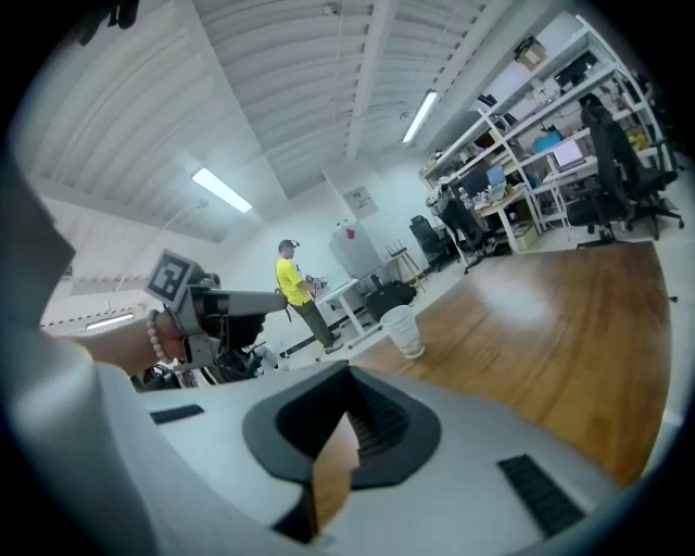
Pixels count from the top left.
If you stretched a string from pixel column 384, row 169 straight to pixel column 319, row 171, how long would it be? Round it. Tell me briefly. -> About 139 centimeters.
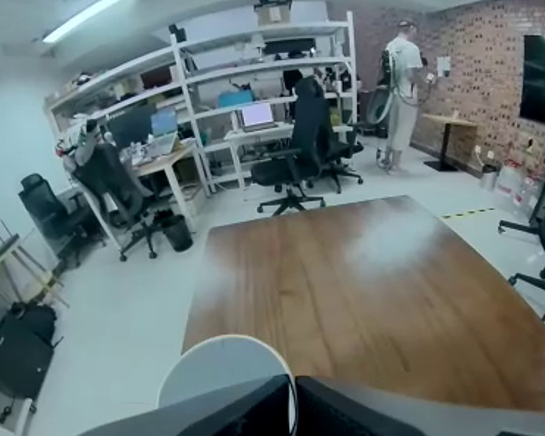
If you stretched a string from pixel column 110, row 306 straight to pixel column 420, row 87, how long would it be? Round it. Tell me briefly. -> About 542 centimeters.
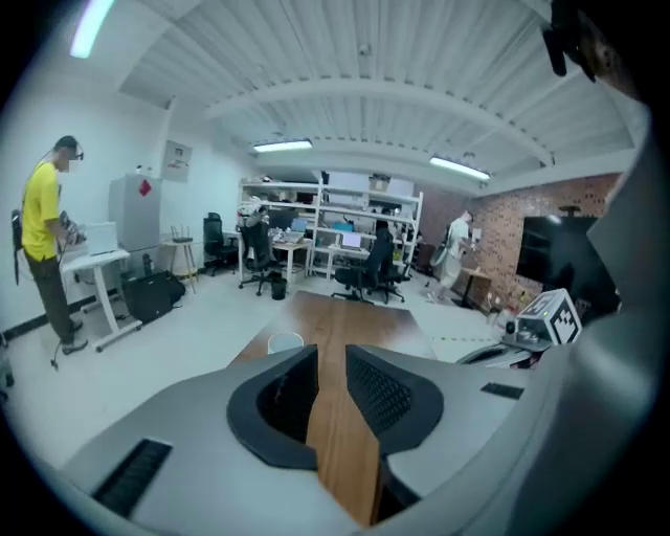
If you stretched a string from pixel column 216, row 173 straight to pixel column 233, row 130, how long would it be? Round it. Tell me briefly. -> About 105 centimeters.
